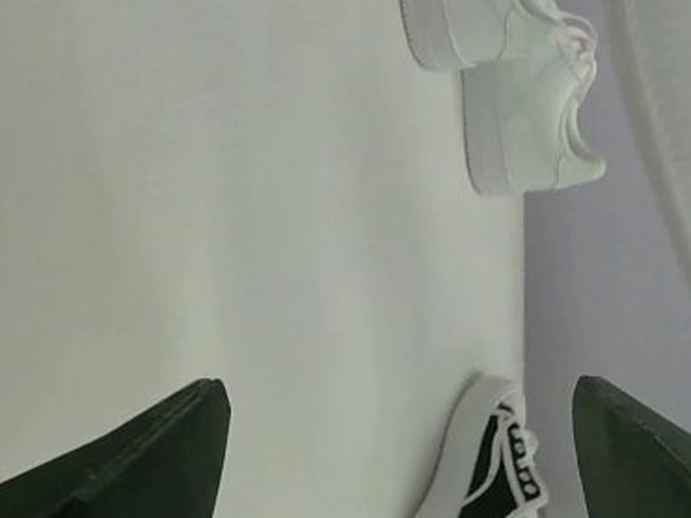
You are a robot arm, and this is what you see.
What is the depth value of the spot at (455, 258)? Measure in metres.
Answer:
About 0.661 metres
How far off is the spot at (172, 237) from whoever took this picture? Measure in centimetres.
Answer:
About 37.3 centimetres
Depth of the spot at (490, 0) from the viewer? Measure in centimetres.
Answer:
About 55.0 centimetres
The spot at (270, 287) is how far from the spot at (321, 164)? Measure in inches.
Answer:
About 3.8 inches
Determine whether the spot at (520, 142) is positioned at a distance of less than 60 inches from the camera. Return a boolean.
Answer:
True
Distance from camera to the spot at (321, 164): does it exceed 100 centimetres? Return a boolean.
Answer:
False
